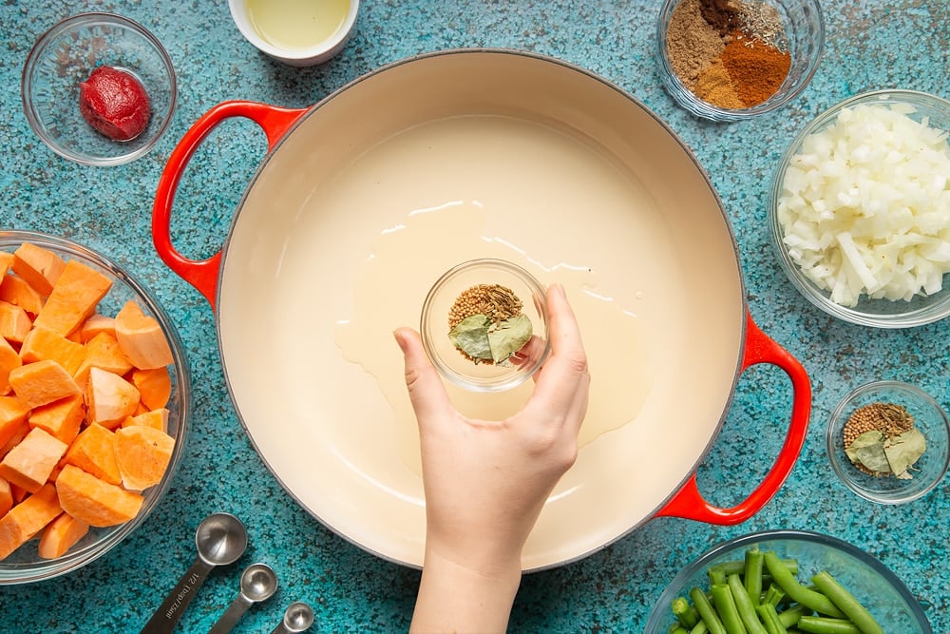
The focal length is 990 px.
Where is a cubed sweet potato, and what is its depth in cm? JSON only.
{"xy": [95, 498], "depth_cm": 51.3}
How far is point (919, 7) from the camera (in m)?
0.577
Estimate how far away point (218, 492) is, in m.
0.574
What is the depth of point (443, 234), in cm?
55.7
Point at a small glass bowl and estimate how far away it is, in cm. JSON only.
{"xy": [75, 67], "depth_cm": 58.3}
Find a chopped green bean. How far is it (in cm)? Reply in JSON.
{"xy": [798, 587], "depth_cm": 54.5}
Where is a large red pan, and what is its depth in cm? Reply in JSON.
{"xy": [447, 211], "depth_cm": 55.8}
